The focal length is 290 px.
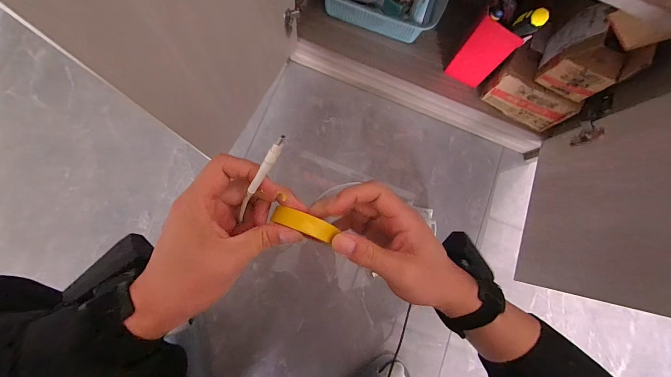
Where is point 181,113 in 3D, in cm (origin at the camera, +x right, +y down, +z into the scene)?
(-20.6, -10.0, 38.2)

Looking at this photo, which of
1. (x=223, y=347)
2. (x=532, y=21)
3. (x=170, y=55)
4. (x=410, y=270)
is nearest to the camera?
(x=410, y=270)

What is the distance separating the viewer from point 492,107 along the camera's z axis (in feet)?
2.118

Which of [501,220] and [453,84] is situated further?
[501,220]

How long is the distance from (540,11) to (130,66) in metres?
0.535

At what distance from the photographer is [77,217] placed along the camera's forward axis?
0.626m

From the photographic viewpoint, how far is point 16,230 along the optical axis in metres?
0.602

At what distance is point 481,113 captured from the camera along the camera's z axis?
0.678 metres

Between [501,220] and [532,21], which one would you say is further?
[501,220]

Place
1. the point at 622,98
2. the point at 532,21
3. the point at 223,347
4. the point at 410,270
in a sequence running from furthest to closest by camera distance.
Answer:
1. the point at 223,347
2. the point at 622,98
3. the point at 532,21
4. the point at 410,270

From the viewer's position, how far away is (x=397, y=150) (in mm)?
716

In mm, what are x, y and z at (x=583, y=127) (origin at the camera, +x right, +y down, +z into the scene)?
(487, -120, 561)

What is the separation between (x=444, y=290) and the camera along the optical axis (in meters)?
0.265

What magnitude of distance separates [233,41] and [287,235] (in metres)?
0.310

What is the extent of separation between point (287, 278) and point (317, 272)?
0.069 metres

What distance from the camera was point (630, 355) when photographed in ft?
2.226

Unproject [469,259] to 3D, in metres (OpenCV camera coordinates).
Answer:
(0.153, 0.082, 0.327)

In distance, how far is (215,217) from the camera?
23.3cm

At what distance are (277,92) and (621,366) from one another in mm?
1044

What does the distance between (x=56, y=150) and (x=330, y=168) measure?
61.7cm

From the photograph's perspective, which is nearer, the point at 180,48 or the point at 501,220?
the point at 180,48

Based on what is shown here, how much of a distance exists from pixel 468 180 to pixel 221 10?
62.6 cm

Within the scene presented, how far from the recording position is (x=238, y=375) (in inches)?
24.08
